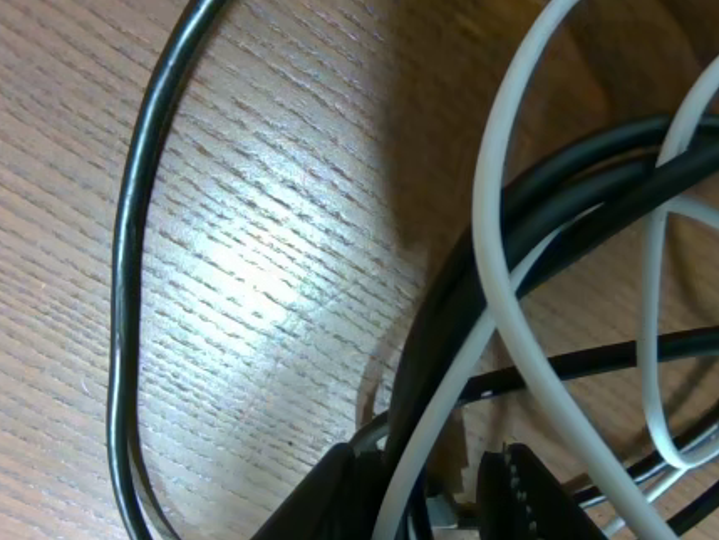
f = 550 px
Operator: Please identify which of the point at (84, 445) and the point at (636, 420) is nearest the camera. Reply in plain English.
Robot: The point at (636, 420) is closest.
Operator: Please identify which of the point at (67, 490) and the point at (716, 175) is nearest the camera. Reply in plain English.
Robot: The point at (716, 175) is closest.
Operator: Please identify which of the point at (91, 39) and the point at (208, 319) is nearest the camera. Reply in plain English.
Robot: The point at (91, 39) is closest.
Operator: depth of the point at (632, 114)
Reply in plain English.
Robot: The depth is 10.2 cm.
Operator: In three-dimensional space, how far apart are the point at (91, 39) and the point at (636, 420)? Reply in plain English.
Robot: Close to 14.7 cm.
